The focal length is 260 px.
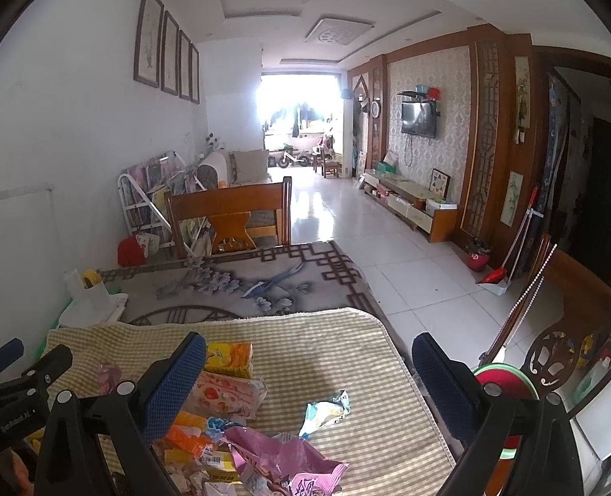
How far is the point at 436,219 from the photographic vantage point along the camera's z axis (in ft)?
7.747

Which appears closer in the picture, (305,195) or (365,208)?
(365,208)

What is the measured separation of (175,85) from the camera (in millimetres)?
1654

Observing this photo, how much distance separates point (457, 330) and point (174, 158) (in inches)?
91.61

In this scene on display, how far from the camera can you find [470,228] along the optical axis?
2.207 meters

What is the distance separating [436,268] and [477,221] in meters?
0.703

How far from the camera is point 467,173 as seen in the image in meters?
2.113

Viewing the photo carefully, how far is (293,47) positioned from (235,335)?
13.899 feet

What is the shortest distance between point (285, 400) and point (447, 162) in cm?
295.1

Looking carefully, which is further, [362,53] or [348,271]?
[362,53]

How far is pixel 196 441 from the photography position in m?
0.199

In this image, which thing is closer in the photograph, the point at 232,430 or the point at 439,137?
the point at 232,430

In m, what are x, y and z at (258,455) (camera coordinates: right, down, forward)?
(-0.047, 0.199, 0.182)

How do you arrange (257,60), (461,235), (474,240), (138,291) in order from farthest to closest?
(257,60), (461,235), (474,240), (138,291)

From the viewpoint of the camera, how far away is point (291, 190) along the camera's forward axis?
79.9 centimetres

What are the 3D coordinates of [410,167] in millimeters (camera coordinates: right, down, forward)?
(1448, -1141, 3212)

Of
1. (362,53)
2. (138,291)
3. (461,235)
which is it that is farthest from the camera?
(362,53)

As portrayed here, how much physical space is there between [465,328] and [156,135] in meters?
2.448

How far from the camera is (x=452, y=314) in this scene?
1.511 meters

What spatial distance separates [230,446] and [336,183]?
4625 mm

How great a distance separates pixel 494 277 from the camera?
1.668 meters

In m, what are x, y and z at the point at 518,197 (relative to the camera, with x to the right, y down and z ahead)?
(1.817, -0.473, 1.585)

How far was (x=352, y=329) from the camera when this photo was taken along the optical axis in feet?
1.578
